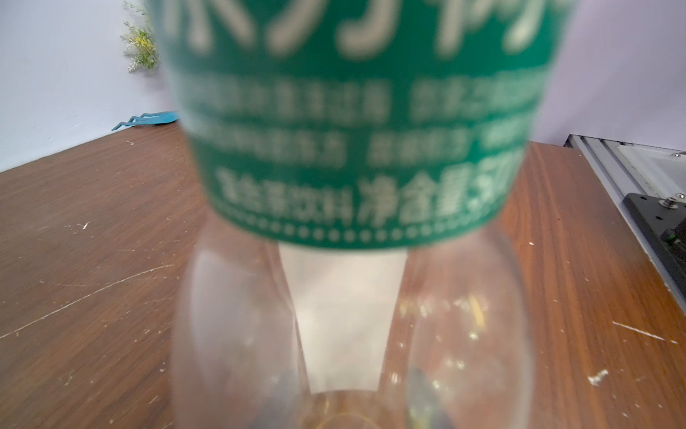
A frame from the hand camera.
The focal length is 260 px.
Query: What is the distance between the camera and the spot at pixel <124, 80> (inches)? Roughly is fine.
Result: Looks like 19 in.
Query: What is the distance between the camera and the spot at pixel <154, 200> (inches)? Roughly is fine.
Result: Looks like 12 in.
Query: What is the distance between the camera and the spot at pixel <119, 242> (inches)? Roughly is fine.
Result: Looks like 9 in.
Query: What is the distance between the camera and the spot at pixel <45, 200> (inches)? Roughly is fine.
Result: Looks like 12 in.
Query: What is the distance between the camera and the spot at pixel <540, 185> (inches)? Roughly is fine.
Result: Looks like 14 in.
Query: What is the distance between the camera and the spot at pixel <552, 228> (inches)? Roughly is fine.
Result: Looks like 11 in.
